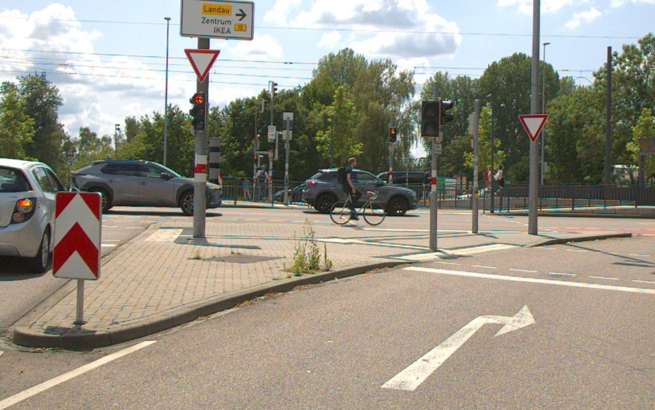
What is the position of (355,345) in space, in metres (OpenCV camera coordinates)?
(0.26, 1.24, 7.93)

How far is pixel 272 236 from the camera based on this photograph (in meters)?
20.7

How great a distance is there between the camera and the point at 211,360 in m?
7.14

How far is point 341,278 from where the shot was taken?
42.5 ft

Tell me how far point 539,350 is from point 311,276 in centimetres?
499

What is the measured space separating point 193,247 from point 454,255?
528cm

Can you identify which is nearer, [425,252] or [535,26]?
[425,252]

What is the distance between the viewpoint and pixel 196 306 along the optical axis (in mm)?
9408

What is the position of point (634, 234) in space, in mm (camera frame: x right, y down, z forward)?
(9228, 849, 25113)

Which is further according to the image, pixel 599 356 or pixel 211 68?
pixel 211 68

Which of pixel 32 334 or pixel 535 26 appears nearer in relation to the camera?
pixel 32 334

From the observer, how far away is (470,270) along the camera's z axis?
14699 mm

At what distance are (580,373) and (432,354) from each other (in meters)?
1.35

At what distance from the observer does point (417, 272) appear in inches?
561

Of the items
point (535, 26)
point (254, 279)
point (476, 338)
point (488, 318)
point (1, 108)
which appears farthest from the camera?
point (1, 108)

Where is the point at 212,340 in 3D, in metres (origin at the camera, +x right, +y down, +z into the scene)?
(-1.06, 1.19, 8.03)

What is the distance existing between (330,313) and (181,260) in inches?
178

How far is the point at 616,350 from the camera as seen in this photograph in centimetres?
797

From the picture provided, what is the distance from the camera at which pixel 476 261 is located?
16191mm

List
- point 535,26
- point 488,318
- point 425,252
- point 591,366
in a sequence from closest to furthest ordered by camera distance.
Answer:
point 591,366, point 488,318, point 425,252, point 535,26

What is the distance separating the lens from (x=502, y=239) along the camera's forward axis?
2142 centimetres

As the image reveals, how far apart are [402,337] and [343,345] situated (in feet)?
2.44

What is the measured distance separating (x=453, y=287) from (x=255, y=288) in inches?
116
